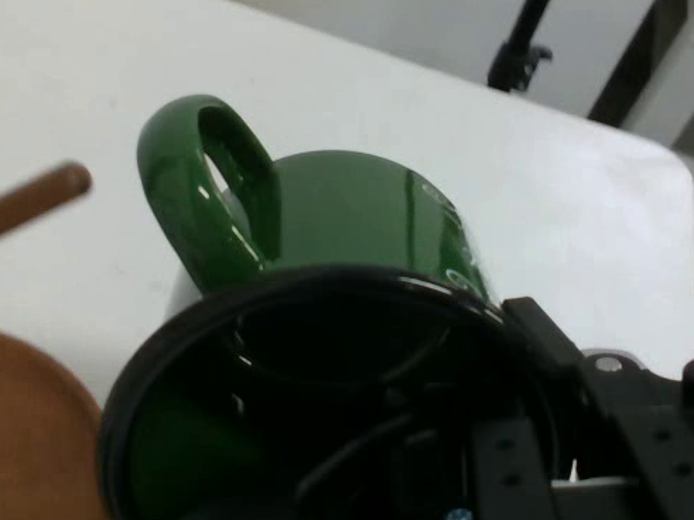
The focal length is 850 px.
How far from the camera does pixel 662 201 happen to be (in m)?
0.507

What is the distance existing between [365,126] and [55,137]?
0.167 meters

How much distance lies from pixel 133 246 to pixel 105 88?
0.110 m

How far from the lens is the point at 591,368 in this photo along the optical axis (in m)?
0.147

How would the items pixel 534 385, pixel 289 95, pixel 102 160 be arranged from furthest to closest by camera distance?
pixel 289 95
pixel 102 160
pixel 534 385

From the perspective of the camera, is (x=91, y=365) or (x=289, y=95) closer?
(x=91, y=365)

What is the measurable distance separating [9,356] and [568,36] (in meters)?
0.774

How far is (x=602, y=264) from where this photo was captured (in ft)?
1.514

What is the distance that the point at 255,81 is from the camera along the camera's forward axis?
1.615ft

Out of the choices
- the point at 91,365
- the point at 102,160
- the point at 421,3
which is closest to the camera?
the point at 91,365

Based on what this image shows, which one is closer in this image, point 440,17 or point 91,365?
point 91,365

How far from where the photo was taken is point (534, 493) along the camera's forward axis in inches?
4.22

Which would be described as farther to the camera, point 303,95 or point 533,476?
point 303,95

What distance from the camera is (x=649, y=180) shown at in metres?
0.518

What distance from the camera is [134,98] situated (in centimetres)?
46.0

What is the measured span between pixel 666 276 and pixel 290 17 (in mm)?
644

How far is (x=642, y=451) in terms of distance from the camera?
113 mm

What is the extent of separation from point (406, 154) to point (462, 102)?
0.069 metres

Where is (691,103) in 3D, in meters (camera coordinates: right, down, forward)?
(0.394, -0.179, 0.972)

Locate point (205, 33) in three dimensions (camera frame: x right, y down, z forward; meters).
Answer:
(-0.084, -0.135, 0.509)

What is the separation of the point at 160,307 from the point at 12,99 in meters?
0.147

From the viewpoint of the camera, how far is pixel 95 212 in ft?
1.328

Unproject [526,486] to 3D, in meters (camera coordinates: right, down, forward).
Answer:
(0.023, 0.029, 0.109)
